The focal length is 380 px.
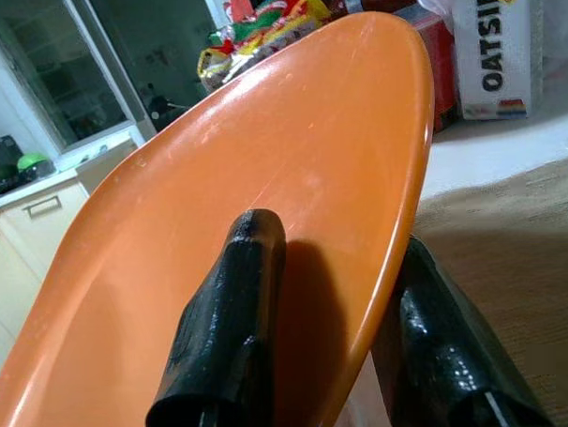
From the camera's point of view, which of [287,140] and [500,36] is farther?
[500,36]

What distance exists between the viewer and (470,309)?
0.063 m

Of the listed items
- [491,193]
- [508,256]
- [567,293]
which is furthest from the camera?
[491,193]

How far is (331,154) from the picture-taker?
11.8 cm

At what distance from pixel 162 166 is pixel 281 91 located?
0.109m

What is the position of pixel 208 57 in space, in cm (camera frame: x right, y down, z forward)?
(-8.1, -16.7, 40.4)

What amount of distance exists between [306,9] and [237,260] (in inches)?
13.27

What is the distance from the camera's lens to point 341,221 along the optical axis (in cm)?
9.4

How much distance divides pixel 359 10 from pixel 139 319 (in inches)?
13.59

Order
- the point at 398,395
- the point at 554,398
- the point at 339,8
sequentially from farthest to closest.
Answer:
1. the point at 339,8
2. the point at 554,398
3. the point at 398,395

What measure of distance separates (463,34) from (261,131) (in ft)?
0.576

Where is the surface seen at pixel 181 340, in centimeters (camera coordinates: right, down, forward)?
(-1.7, 2.1, 6.3)

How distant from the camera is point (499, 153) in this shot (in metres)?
0.222

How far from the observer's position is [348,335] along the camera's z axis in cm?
6.8

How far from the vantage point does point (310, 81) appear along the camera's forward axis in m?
0.151

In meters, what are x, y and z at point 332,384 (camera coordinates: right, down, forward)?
(0.008, 0.029, 0.065)

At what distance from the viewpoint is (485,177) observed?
7.93 inches

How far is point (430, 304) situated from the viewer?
63 millimetres

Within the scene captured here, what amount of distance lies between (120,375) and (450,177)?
0.625 ft

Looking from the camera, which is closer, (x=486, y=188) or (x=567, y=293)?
(x=567, y=293)

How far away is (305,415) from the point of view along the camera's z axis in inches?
2.58

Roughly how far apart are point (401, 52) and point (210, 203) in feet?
0.317

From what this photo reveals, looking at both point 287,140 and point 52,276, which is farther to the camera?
point 52,276
